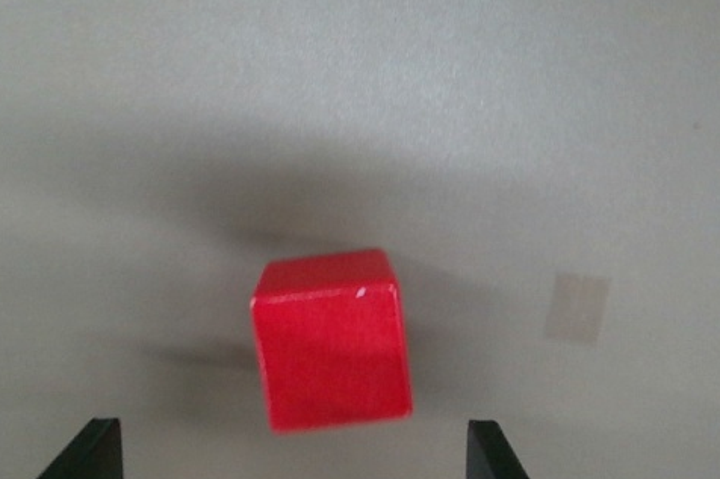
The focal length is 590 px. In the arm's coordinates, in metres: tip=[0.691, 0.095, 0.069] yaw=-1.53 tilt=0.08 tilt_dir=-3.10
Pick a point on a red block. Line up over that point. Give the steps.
Red block: at (330, 334)
Going straight down, the gripper lands at: (302, 375)
Offset right in the picture ≈ 0.010 m
Offset up in the picture ≈ 0.015 m
Picture right, in the arm's axes = (cos(yaw), sin(yaw)) = (cos(-1.53), sin(-1.53)) = (0.041, -0.999)
Picture up, in the arm's axes = (-sin(yaw), cos(yaw)) = (0.999, 0.041)
Move = offset right × picture right + offset up × picture up = 0.010 × (0.041, -0.999) + 0.015 × (0.999, 0.041) = (0.015, -0.009) m
Goal = tip + move = (0.691, 0.095) + (0.015, -0.009) = (0.706, 0.086) m
Distance to move = √(0.015² + (-0.009)²) = 0.017 m
Lined up already (within 0.02 m)? 0.017 < 0.02, so yes
